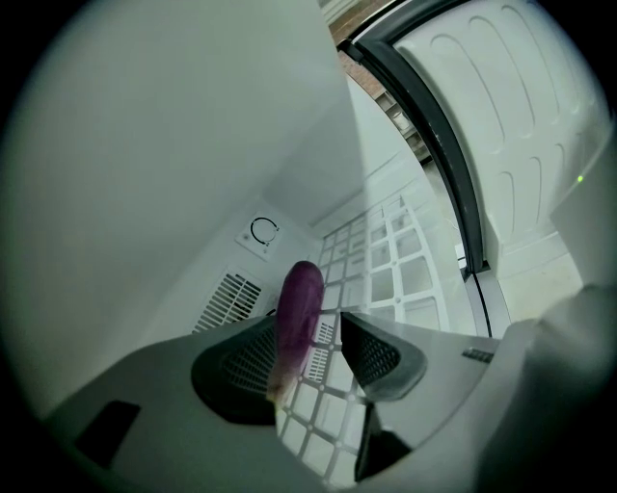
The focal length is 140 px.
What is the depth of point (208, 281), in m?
0.126
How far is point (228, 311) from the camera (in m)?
0.129
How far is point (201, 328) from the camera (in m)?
0.106
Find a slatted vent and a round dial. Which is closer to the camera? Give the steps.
Slatted vent: pixel (231, 295), depth ≈ 13.8 cm
Round dial: pixel (262, 228), depth ≈ 19.5 cm
Comparison: 13.8 < 19.5
Closer to the camera: slatted vent
